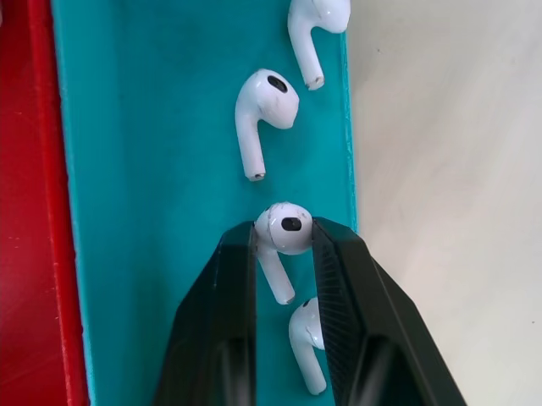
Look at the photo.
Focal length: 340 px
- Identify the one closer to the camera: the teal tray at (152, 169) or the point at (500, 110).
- Going with the teal tray at (152, 169).
